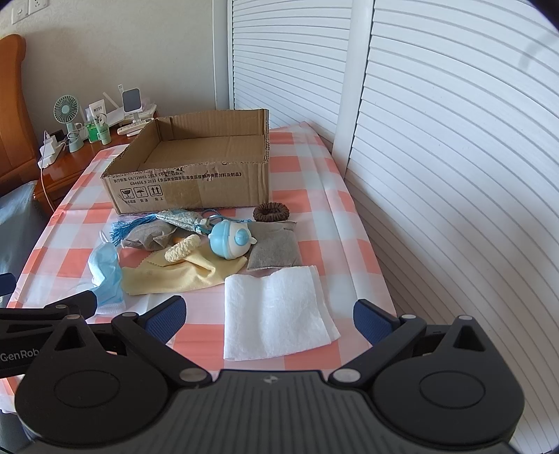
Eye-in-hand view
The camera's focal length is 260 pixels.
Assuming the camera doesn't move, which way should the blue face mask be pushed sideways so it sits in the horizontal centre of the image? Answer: right
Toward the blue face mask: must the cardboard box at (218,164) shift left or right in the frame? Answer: left
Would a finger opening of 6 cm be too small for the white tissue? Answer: yes
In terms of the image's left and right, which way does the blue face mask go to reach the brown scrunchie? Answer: right
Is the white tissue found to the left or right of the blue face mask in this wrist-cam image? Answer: right
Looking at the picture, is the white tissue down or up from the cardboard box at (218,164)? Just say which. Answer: down
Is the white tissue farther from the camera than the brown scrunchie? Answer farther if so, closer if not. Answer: closer
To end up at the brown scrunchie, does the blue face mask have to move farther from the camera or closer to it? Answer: farther
